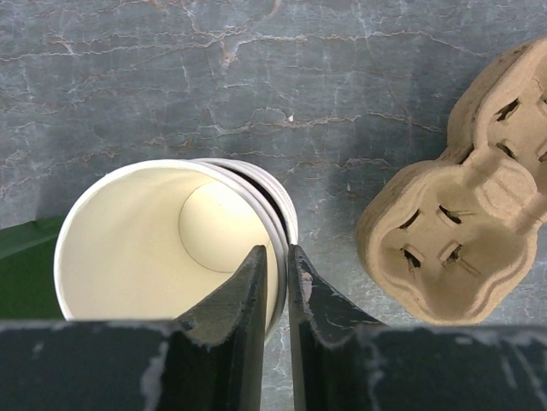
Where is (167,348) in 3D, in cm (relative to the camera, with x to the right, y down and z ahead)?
(-0.9, 1.3, 3.3)

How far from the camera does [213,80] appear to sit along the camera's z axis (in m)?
0.320

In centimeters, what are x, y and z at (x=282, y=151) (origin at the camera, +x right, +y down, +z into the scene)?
(0.8, -4.8, 32.8)

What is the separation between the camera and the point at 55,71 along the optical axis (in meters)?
0.323

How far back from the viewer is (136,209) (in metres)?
0.176

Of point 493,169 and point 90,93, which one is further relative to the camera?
point 90,93

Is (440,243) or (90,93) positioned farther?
(90,93)

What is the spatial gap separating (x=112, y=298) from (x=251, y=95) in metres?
0.216

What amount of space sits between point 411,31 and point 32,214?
37.5cm

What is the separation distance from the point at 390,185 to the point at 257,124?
125 millimetres

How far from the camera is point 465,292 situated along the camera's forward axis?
26.8cm

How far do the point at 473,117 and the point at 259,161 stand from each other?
0.171 metres

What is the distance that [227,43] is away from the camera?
1.036 feet

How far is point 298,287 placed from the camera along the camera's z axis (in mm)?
100

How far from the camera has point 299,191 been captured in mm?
332

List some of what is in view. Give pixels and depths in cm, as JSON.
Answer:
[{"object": "pulp cup carrier", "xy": [503, 171], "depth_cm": 24.1}, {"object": "top lidless cream cup", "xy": [161, 235], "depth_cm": 21.0}]

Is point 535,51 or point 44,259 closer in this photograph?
point 44,259

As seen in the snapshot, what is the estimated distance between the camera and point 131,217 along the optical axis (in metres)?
0.174
